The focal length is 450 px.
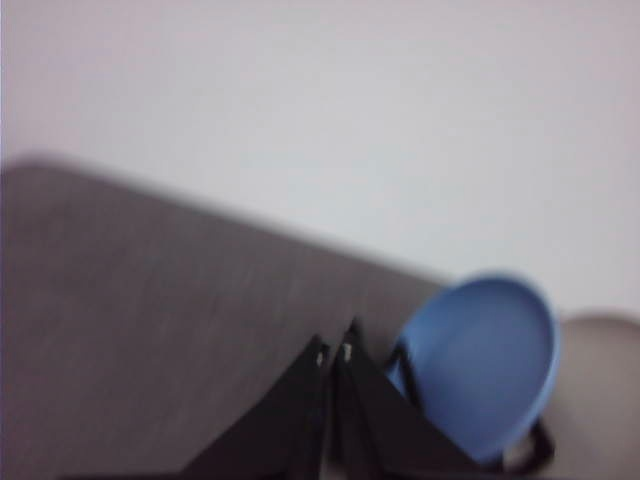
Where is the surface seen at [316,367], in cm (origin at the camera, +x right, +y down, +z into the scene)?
(-0.4, 2.9, 10.4)

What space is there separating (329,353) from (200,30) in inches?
26.28

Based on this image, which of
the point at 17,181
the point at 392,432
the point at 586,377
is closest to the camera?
the point at 392,432

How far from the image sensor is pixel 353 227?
807 millimetres

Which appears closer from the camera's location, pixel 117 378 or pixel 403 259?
pixel 117 378

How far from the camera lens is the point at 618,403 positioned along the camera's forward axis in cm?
42.6

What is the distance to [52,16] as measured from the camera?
0.664m

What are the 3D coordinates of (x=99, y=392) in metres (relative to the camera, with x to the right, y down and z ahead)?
(-0.198, 0.130, 0.387)

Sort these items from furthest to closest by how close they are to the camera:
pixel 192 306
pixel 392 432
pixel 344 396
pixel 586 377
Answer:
pixel 192 306 → pixel 586 377 → pixel 344 396 → pixel 392 432

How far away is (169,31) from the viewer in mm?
666

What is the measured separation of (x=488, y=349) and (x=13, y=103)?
781mm

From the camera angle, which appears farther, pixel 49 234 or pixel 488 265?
pixel 488 265

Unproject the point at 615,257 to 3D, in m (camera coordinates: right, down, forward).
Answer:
(0.493, 0.032, 0.798)

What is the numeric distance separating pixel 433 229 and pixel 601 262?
302 millimetres

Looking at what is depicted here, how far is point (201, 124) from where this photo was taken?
0.730 m

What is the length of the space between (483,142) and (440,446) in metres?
0.700

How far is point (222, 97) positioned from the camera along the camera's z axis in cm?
70.8

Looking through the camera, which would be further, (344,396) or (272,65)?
(272,65)

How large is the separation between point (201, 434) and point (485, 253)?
59.9cm

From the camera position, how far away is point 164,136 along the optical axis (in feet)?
2.433

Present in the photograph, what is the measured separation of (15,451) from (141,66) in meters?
0.559

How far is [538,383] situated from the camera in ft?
1.143

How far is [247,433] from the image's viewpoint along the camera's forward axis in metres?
0.079
